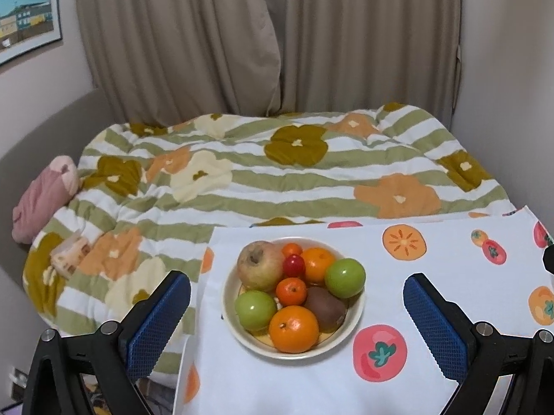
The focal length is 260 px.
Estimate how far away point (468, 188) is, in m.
0.781
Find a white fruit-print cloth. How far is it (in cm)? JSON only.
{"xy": [299, 403], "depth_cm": 23.9}
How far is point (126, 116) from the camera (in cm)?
127.2
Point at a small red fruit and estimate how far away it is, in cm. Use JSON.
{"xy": [294, 265], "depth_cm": 32.8}
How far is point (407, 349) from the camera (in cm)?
28.1
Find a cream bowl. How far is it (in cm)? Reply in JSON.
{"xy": [353, 322], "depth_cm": 29.1}
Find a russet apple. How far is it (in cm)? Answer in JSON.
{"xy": [259, 265], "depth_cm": 33.1}
